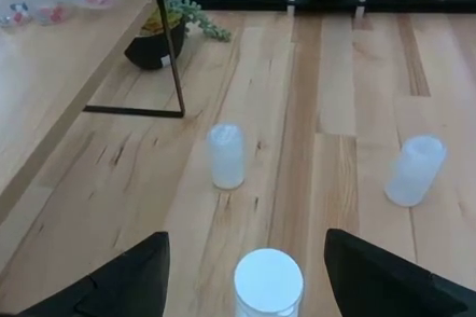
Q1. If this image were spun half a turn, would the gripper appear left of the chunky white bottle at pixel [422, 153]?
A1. no

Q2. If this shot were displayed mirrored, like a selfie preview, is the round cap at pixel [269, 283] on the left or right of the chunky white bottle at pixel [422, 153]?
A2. right

